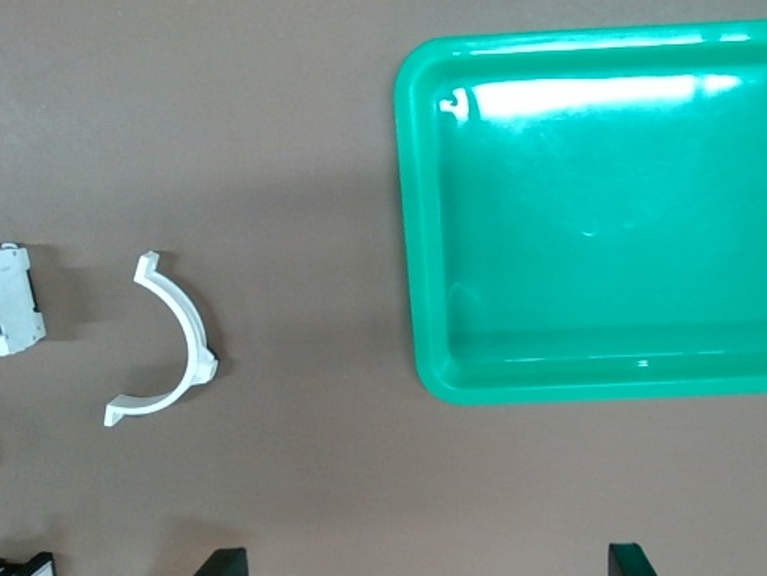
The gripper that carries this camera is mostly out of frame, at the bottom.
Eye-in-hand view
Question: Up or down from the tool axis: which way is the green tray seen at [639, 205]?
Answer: In the tool frame, the vertical direction toward the green tray seen at [639, 205] is up.

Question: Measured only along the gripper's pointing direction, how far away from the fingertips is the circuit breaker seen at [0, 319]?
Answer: 29.3 cm from the fingertips.

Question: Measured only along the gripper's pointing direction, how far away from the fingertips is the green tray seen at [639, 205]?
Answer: 30.6 cm from the fingertips.

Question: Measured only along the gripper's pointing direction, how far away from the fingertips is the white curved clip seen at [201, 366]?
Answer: 32.3 cm from the fingertips.

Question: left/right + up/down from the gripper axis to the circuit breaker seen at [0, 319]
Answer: Shift 33.3 cm to the left and 3.7 cm up.

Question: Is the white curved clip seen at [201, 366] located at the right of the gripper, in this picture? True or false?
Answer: false

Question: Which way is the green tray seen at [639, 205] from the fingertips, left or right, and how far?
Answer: 14.1 cm to the right or so.

